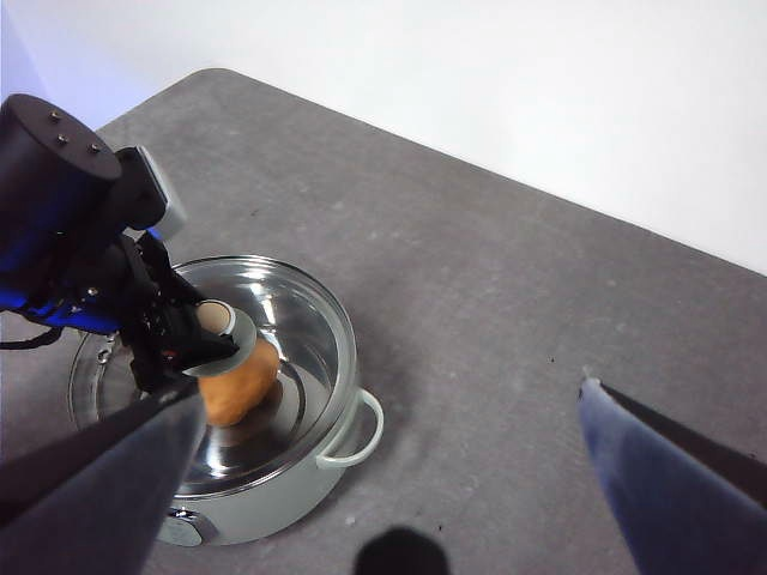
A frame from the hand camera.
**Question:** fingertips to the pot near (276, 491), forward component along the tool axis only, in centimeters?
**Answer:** Around 22.6 centimeters to go.

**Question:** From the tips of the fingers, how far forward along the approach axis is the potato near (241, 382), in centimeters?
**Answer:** 31.8 centimeters along the approach axis.

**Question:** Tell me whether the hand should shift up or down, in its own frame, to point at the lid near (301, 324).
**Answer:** The gripper should go down.

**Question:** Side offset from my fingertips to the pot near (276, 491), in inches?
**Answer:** Approximately 3.6 inches left.

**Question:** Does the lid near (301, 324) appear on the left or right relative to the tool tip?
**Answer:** Left for the lid near (301, 324).

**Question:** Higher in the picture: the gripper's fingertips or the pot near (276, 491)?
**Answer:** In the picture, the gripper's fingertips appear higher than the pot near (276, 491).

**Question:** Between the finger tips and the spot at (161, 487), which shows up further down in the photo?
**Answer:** The spot at (161, 487) is further down in the photo.

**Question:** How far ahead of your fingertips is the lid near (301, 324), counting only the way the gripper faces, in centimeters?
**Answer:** 37.2 centimeters more.

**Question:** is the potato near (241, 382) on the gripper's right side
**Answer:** No

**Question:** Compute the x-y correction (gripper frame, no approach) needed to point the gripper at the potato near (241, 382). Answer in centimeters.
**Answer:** Move 13.9 centimeters left and 19.2 centimeters down.

